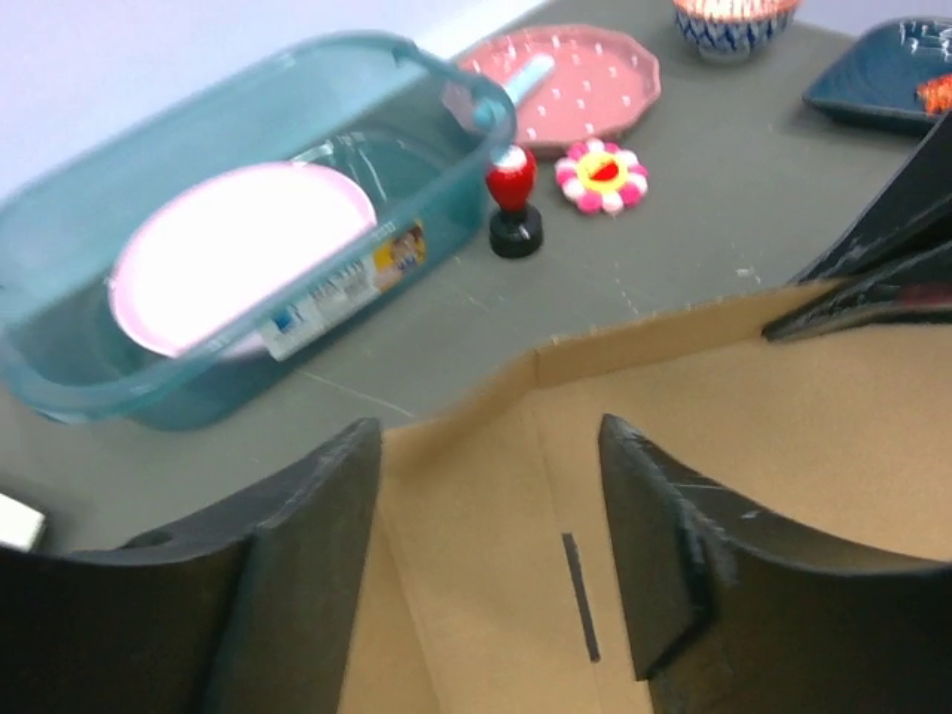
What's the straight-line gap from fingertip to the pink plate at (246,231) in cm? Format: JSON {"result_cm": 39.0}
